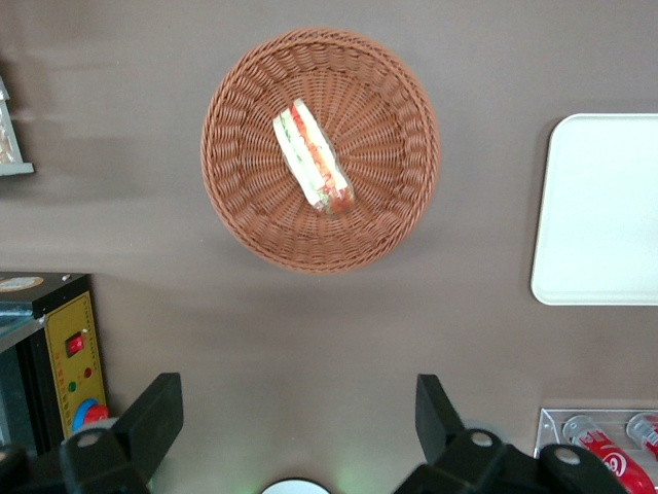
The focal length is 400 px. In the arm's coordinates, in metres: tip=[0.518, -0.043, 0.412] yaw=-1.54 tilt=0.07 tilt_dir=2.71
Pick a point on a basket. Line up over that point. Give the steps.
Basket: pixel (364, 97)
Going straight down, the gripper lands at: (329, 224)
Offset right in the image: about 0.047 m
Offset up in the image: about 0.166 m
Image right, in the arm's axes = (cos(yaw), sin(yaw)) = (cos(-1.54), sin(-1.54)) = (0.031, -1.000)
Image up, in the arm's axes = (-sin(yaw), cos(yaw)) = (1.000, 0.031)
Move = offset right * image right + offset up * image up = 0.047 * (0.031, -1.000) + 0.166 * (1.000, 0.031) = (0.167, -0.042) m
Goal = tip + move = (0.518, -0.043) + (0.167, -0.042) = (0.685, -0.085) m
Length of the move = sqrt(0.167^2 + (-0.042)^2) = 0.172 m
Lined up before the move (within 0.02 m)? 0.172 >= 0.02, so no
